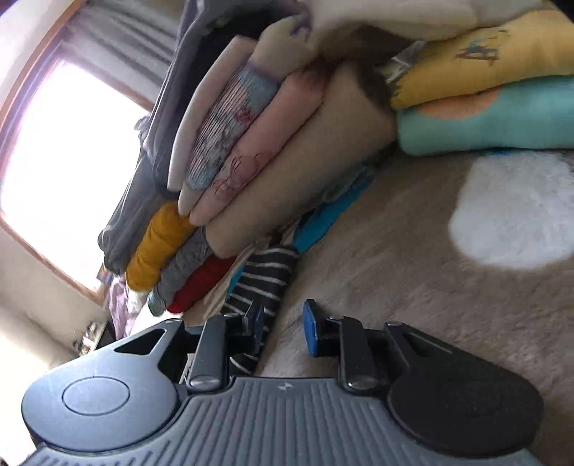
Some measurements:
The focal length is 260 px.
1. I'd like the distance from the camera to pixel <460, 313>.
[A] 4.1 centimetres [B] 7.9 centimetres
[B] 7.9 centimetres
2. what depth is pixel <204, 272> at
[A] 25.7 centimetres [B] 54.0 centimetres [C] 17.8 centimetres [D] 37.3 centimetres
[D] 37.3 centimetres
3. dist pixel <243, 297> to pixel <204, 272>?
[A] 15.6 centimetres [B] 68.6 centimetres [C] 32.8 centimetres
[A] 15.6 centimetres
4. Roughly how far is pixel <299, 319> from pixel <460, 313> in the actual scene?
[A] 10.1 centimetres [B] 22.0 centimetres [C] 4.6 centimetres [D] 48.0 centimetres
[A] 10.1 centimetres
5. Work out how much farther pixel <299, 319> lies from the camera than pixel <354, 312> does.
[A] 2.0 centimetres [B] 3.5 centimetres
[B] 3.5 centimetres
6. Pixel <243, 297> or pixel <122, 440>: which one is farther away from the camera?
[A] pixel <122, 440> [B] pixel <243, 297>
[B] pixel <243, 297>
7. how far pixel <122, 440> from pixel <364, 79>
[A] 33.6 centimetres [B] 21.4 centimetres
[B] 21.4 centimetres
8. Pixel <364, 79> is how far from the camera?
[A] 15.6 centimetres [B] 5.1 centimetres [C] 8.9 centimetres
[A] 15.6 centimetres
